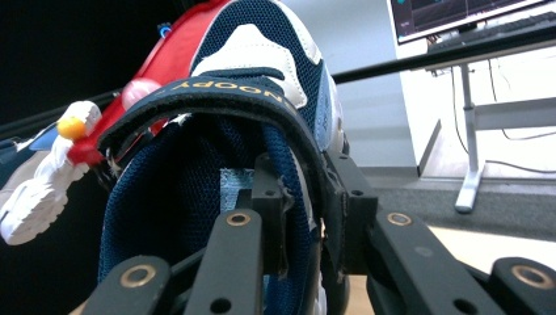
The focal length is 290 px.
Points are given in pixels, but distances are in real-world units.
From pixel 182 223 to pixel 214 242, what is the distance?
5.4cm

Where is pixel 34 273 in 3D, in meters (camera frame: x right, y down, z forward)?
(-0.731, 0.351, 0.853)

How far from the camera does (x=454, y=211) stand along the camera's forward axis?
137.2 centimetres

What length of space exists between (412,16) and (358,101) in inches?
20.26

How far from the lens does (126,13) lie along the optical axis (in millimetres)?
1255

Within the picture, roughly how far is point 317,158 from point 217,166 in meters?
0.041

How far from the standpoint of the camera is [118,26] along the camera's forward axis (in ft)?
4.045

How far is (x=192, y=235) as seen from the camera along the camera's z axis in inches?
4.28

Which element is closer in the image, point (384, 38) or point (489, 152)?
point (384, 38)

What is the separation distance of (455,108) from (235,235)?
1.931 meters

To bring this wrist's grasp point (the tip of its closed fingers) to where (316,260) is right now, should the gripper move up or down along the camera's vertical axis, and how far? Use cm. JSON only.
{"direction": "down", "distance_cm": 2.6}

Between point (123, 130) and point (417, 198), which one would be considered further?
point (417, 198)

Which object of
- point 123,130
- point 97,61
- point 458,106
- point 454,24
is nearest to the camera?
point 123,130

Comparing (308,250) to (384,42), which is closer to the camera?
(308,250)

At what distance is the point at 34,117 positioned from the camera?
101.4 cm

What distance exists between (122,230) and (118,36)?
1423 millimetres

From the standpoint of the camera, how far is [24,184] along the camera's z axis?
369 millimetres

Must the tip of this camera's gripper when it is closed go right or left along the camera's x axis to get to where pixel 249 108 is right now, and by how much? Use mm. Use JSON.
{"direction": "left", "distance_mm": 17}

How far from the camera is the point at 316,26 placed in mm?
1616

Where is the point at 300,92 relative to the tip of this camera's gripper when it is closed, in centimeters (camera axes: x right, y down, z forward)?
(0.2, -3.5, 1.5)

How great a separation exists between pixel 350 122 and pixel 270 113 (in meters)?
1.792

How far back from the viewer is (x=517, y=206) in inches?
50.00

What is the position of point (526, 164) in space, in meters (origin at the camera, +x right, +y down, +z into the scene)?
(1.323, 0.041, 1.502)

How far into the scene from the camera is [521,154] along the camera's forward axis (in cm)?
158.9

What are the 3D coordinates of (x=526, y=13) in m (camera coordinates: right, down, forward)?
(1.051, -0.604, 1.198)

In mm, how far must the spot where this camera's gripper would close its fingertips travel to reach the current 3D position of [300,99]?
35

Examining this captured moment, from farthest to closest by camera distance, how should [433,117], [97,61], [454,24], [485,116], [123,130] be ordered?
1. [433,117]
2. [485,116]
3. [454,24]
4. [97,61]
5. [123,130]
